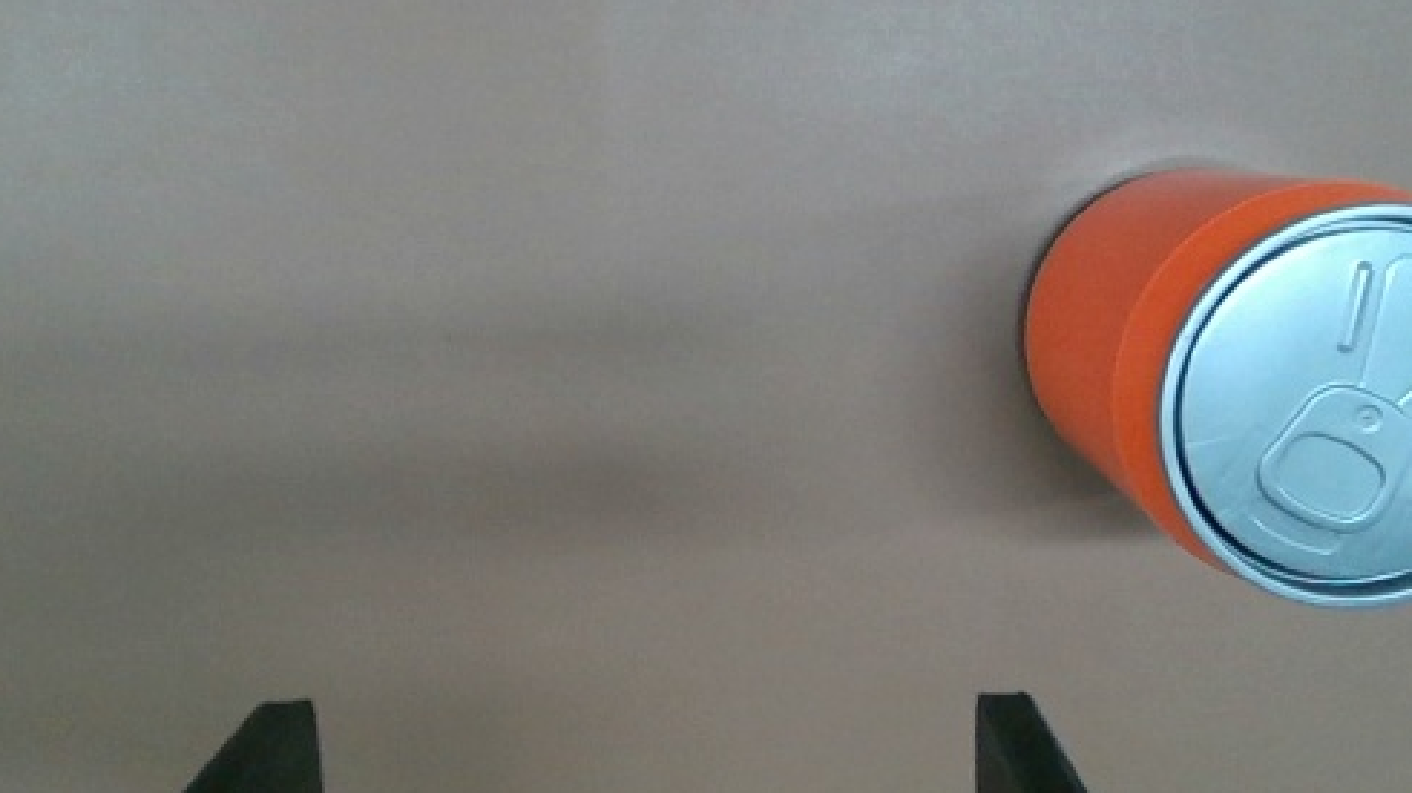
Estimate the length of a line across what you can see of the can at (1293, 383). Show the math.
Real span ≈ 16.6 cm
Edge pixels: (1205, 559), (1392, 187)
Span in pixels = √((1392 - 1205)² + (559 - 187)²) = 416 px
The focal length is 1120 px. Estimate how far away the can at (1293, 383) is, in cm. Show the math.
Distance from the camera = focal length × real span / span in pixels = 1120 × 16.6 / 416 = 44.7 cm
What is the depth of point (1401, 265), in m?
0.429
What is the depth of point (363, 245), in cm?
65.9
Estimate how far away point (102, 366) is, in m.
0.678
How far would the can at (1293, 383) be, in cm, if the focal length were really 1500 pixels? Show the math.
Distance from the camera = focal length × real span / span in pixels = 1500 × 16.6 / 416 = 59.9 cm
